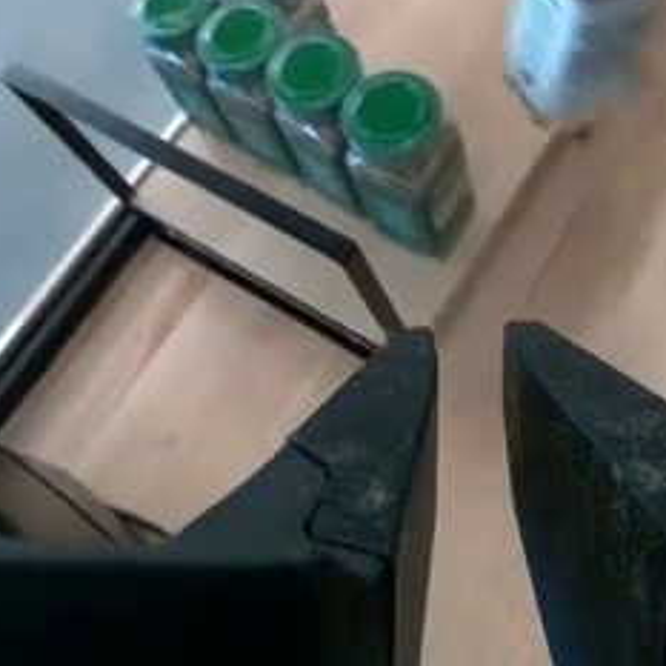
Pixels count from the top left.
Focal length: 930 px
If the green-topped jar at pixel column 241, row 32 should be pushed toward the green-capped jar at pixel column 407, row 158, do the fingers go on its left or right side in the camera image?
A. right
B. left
B
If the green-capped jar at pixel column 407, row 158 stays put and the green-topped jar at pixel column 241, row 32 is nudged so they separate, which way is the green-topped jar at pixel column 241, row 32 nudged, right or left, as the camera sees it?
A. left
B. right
A
